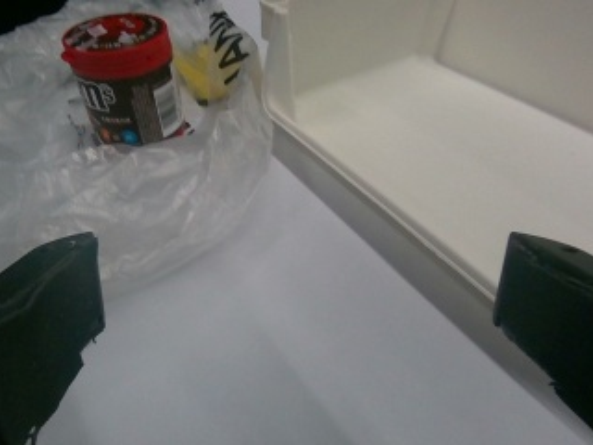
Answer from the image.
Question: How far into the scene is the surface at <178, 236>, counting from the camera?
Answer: Approx. 0.175 m

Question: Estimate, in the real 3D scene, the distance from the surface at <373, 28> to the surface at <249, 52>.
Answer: Approx. 0.107 m

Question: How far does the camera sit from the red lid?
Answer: Approx. 0.222 m

